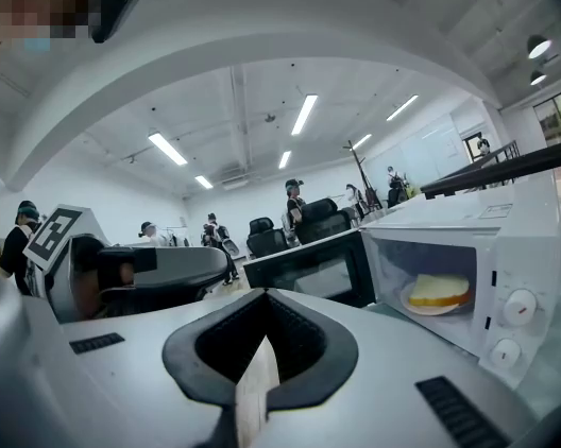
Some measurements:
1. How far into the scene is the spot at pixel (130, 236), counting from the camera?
The spot at pixel (130, 236) sits about 2507 mm away.
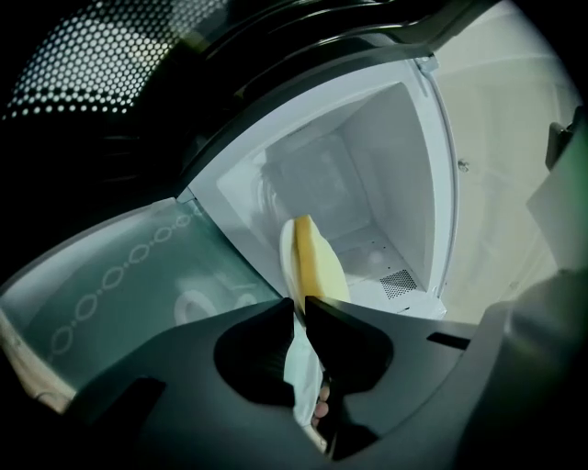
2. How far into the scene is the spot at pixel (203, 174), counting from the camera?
The spot at pixel (203, 174) sits about 98 mm away.
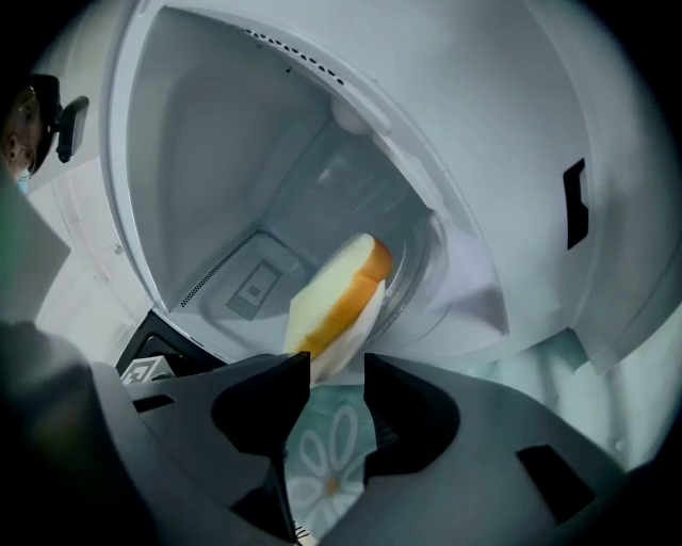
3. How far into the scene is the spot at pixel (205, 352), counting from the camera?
The spot at pixel (205, 352) sits about 171 mm away.
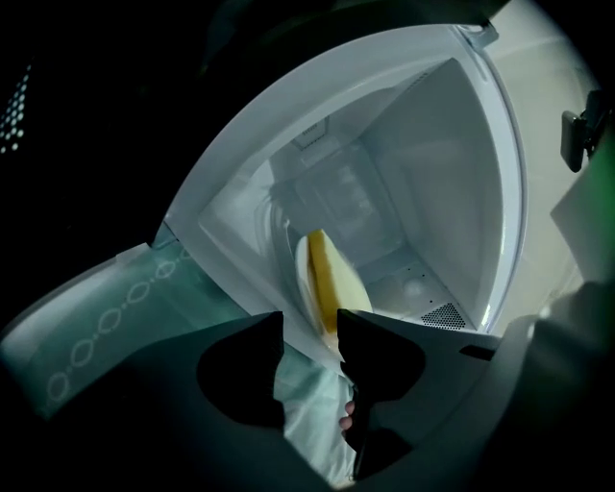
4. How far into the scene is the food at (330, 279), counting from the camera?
The food at (330, 279) sits about 117 mm away.
